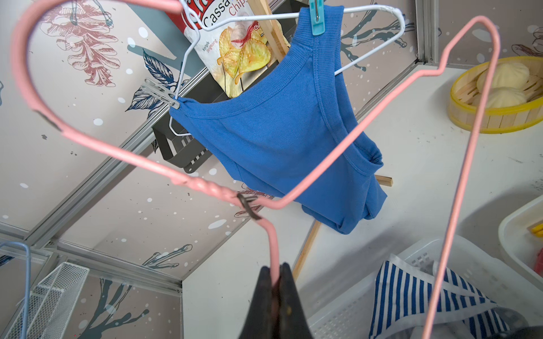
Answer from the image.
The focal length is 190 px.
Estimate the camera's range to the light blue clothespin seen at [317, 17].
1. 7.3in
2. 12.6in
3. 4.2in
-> 1
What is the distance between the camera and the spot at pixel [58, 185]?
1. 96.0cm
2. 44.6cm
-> 2
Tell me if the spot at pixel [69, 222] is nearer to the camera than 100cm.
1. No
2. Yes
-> 2
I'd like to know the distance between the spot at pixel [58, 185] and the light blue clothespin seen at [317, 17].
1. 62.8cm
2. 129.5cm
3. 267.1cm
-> 1
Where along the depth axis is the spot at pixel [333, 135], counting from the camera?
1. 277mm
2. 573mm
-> 1
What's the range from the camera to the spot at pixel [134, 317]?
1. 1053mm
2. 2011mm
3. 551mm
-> 3
